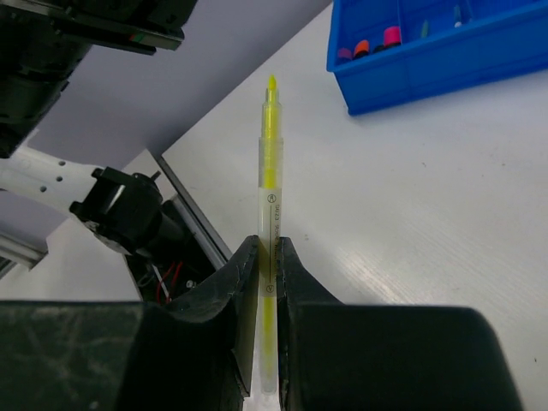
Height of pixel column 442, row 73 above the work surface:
3 cm
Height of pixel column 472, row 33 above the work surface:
8 cm
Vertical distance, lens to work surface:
32 cm
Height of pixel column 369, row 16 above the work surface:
4 cm
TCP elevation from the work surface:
21 cm
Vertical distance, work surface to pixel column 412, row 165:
0 cm
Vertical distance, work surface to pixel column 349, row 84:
5 cm
